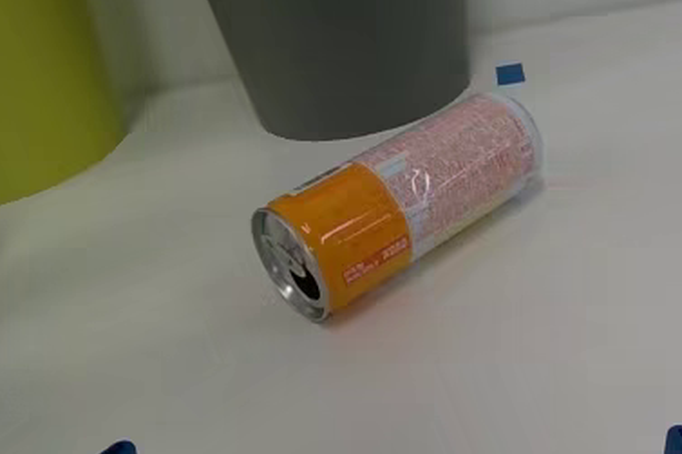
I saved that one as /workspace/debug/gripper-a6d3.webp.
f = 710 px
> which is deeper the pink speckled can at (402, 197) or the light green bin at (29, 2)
the light green bin
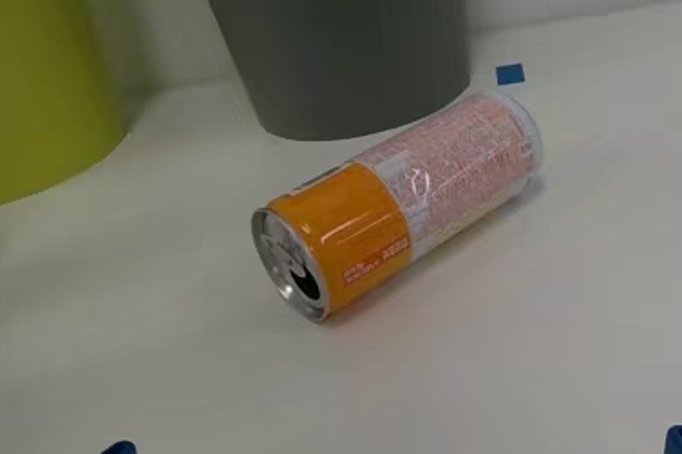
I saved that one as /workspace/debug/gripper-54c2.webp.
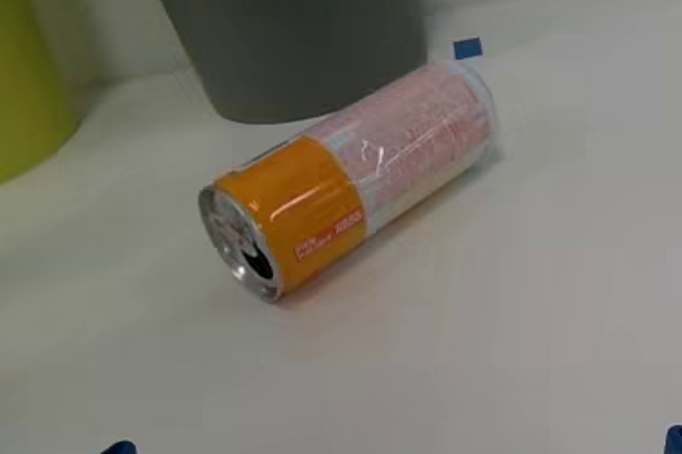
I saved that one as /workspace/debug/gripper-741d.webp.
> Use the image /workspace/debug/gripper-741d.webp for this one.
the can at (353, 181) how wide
2.0 inches
